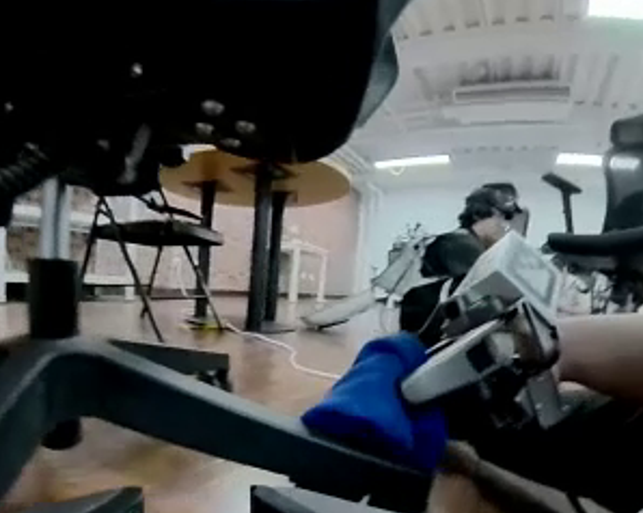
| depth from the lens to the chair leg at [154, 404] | 0.198 m |
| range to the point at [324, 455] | 0.205 m |
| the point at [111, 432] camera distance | 0.333 m |
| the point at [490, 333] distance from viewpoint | 0.260 m |
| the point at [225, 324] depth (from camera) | 1.355 m |
